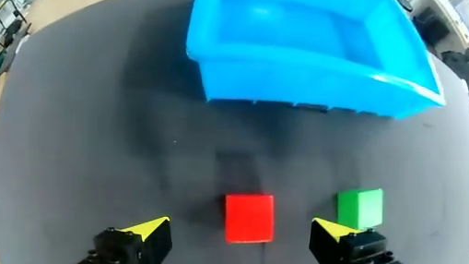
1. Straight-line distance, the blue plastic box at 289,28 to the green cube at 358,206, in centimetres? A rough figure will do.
approximately 18 centimetres
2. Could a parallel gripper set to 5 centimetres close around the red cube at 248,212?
yes
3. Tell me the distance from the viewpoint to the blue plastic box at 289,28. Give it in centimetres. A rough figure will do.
approximately 17 centimetres
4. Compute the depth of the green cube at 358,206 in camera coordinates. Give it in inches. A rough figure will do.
approximately 5 inches
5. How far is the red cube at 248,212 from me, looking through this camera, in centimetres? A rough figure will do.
approximately 11 centimetres
